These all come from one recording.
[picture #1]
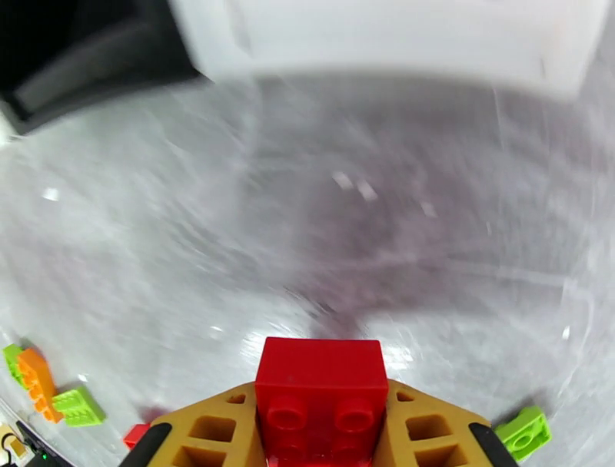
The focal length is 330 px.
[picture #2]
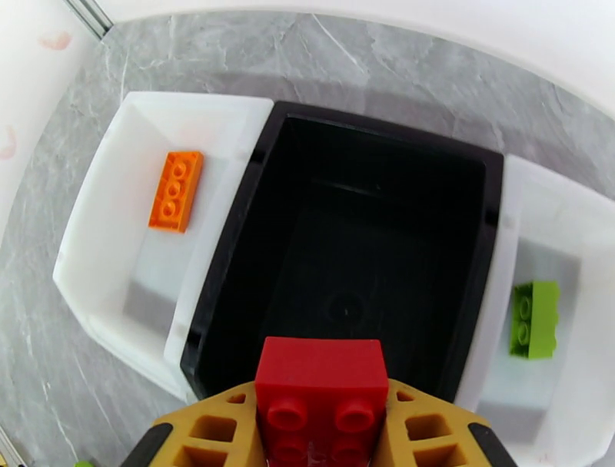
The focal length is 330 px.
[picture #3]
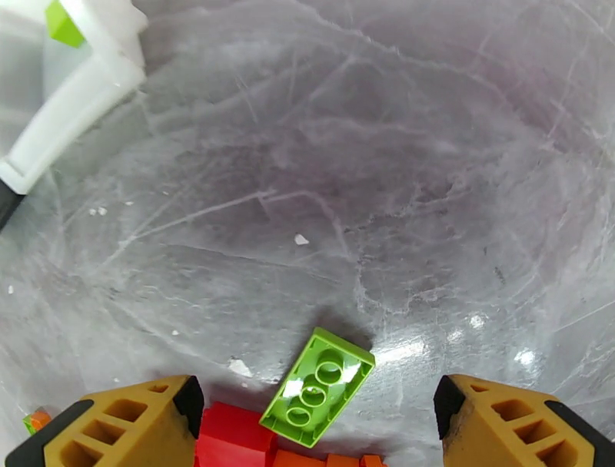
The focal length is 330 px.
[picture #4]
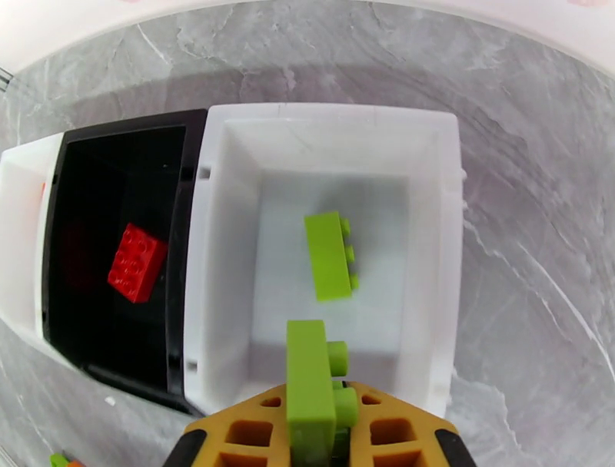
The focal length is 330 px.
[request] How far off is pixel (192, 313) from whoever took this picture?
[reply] 13.4 cm
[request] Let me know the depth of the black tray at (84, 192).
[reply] 18.0 cm
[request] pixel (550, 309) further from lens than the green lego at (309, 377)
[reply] Yes
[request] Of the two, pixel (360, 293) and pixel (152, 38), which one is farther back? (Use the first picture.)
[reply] Pixel (360, 293)
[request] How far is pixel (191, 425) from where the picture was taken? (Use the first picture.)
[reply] 6.3 cm
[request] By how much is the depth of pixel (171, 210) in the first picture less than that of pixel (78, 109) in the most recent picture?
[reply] 12.6 cm
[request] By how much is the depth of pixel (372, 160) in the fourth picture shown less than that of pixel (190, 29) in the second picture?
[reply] 12.3 cm
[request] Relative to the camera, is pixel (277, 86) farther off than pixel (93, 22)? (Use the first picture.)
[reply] Yes
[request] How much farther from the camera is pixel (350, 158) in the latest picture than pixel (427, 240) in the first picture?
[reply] 6.6 cm
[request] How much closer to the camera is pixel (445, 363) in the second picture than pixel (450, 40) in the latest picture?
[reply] 10.1 cm
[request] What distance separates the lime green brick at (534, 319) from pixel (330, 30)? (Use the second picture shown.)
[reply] 29.5 cm
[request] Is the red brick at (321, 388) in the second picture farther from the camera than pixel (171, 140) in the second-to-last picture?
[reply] No
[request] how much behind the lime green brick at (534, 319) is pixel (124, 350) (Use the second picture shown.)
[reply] 2.9 cm
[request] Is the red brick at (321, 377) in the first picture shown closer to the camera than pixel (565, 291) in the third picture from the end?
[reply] Yes
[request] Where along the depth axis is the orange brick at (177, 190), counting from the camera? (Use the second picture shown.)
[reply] 23.2 cm
